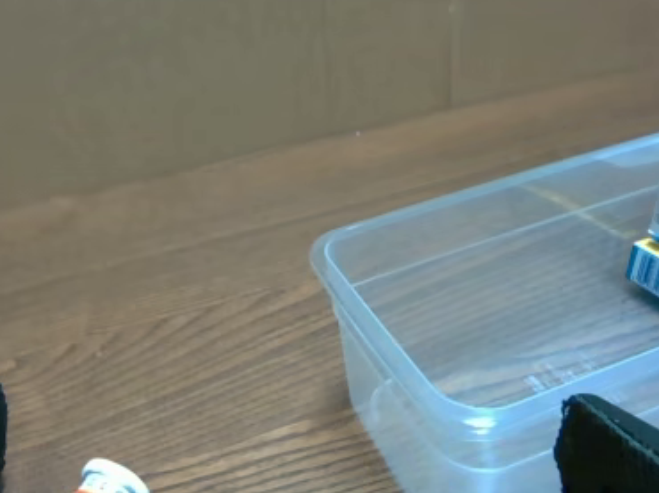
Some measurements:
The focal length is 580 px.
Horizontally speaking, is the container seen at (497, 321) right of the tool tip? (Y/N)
Y
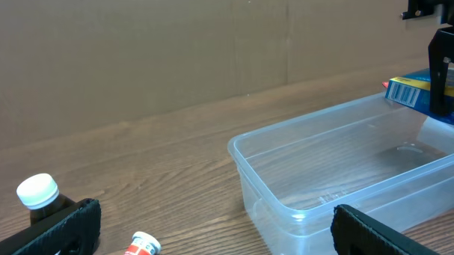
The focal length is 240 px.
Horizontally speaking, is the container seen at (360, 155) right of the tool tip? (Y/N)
Y
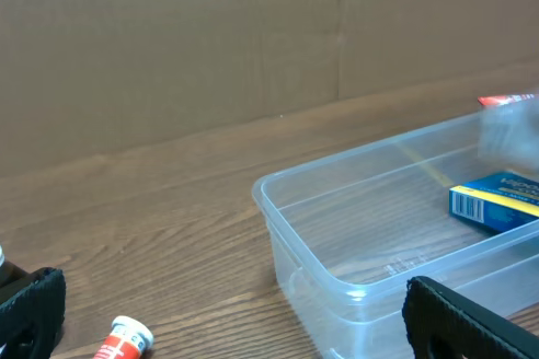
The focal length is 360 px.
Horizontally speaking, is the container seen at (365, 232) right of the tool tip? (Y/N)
Y
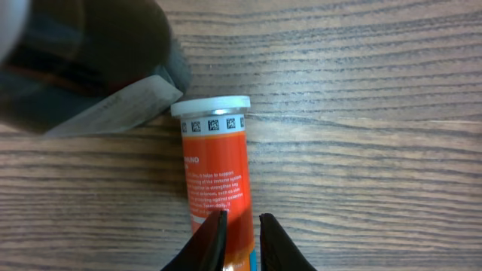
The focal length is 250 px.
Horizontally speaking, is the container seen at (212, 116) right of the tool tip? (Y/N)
N
